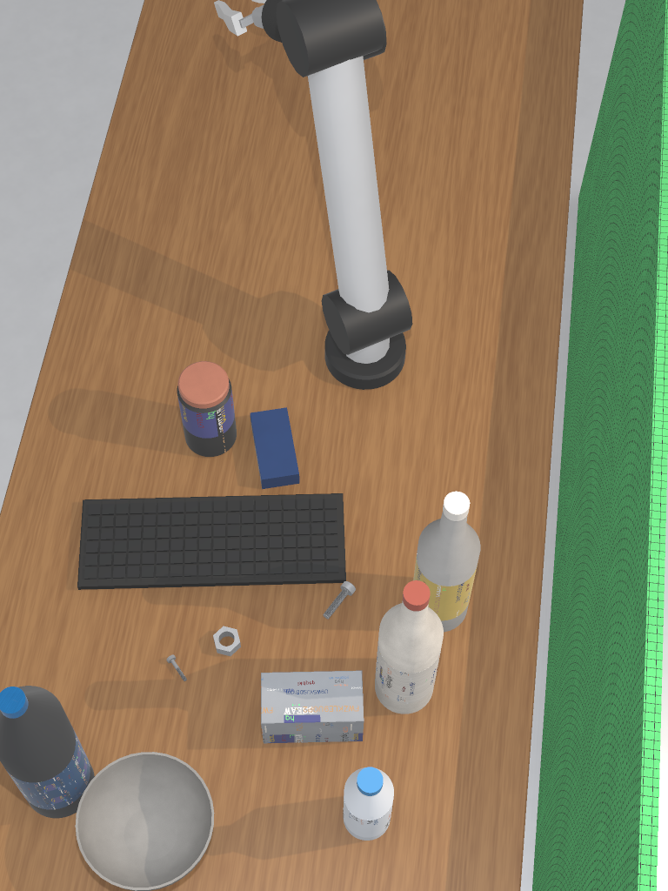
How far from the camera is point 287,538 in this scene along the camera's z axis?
75.85 inches

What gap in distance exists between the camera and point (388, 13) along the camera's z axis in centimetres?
243.0

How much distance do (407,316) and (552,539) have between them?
3.289 feet

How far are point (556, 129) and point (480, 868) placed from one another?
1189mm

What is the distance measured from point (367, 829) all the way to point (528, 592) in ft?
1.311

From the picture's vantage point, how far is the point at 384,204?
2.228 metres

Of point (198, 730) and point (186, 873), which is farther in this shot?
point (198, 730)

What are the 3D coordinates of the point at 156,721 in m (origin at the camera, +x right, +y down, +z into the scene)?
(-0.226, 0.352, 1.818)

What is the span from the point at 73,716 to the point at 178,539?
0.274 m

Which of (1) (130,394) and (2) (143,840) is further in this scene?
(1) (130,394)

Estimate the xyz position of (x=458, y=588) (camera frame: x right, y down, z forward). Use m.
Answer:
(0.154, 0.177, 1.760)

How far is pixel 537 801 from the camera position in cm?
258.0

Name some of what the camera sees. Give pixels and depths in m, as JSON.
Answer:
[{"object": "keyboard", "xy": [212, 541], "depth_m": 1.927}, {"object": "bowl", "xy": [144, 821], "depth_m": 1.752}]

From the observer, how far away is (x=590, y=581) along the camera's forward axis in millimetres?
2221

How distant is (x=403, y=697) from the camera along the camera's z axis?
5.806 feet

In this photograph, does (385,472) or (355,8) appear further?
(385,472)

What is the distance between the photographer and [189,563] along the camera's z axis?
6.266 ft

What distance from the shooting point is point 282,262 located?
7.128 feet
